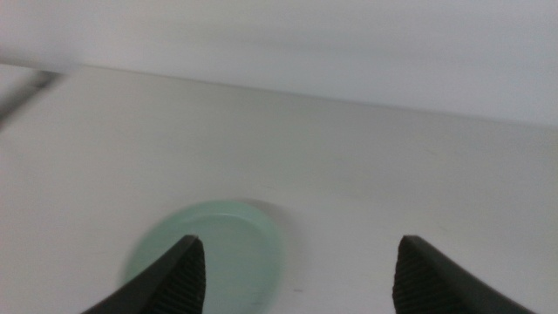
Question: The surface at column 219, row 259 or the surface at column 357, row 128: which one is farther away from the camera? Tell me briefly.
Answer: The surface at column 357, row 128, it's more distant.

Question: Estimate depth: the surface at column 268, row 171. Use cm. No need to be exact. Tell me briefly.
Answer: Roughly 57 centimetres from the viewpoint.

Question: If you stretched a string from the surface at column 195, row 139 straight to the surface at column 268, row 171, how long would it be? Use cm. No need to be exact. Tell me briefly.
Answer: Somewhere around 13 centimetres.

Question: If you measured from the camera, would the surface at column 195, row 139 or the surface at column 64, row 106 be closer? Tell me briefly.
Answer: The surface at column 195, row 139 is closer to the camera.

Question: i need the depth for the surface at column 125, row 188
Use cm. No need to be exact. Tell me briefly.
Answer: The camera is 57 centimetres from the surface at column 125, row 188.

Question: Camera distance of the surface at column 328, row 47? Use cm. No need to be exact. Tell me briefly.
Answer: 61 centimetres or so.

